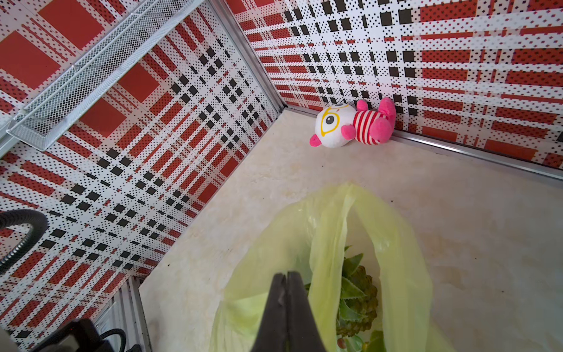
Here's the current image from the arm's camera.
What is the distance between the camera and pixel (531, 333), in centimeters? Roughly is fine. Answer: 27 centimeters
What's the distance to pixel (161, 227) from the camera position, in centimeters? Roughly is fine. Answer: 71 centimeters
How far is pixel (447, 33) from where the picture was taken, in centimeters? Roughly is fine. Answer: 31 centimeters
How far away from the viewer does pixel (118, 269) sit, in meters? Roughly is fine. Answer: 0.67 meters
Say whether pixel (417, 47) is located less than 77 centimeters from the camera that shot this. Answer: yes
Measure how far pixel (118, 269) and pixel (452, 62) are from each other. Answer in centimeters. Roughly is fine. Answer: 96 centimeters
